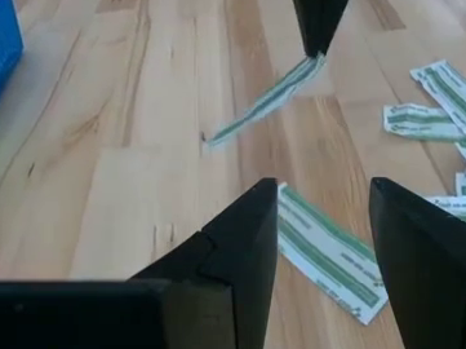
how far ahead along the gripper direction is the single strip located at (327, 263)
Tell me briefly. 8.6 cm from the fingertips.
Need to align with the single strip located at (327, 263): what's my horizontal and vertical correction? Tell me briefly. About 1.0 cm right and 8.8 cm down.
